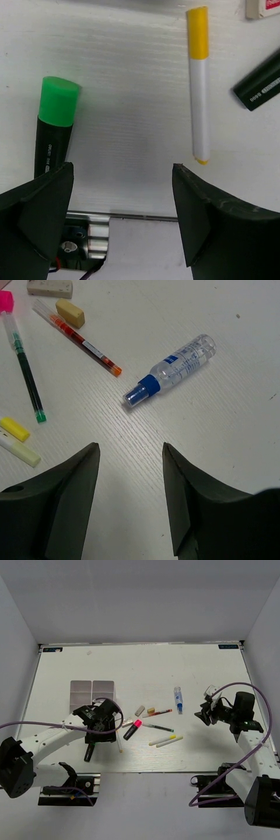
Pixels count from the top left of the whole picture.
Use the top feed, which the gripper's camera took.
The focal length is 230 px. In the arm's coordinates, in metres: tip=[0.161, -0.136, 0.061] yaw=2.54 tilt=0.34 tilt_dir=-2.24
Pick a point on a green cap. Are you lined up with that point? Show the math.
Green cap: pixel (59, 101)
Going straight down, the gripper lands at: (122, 129)
Gap right in the picture ≈ -0.045 m
Gap up in the picture ≈ 0.032 m
Picture right, in the arm's axes = (cos(yaw), sin(yaw)) = (cos(2.54), sin(2.54)) = (-0.824, 0.566)
Picture up, in the arm's axes = (-sin(yaw), cos(yaw)) = (-0.566, -0.824)
Move = gap right × picture right + gap up × picture up = -0.045 × (-0.824, 0.566) + 0.032 × (-0.566, -0.824) = (0.019, -0.052) m
Target = tip + move = (0.161, -0.136) + (0.019, -0.052) = (0.180, -0.188) m
Length of the move = √(0.019² + (-0.052)²) = 0.055 m
Lined up (within 0.02 m)? 0.055 ≥ 0.02, so no
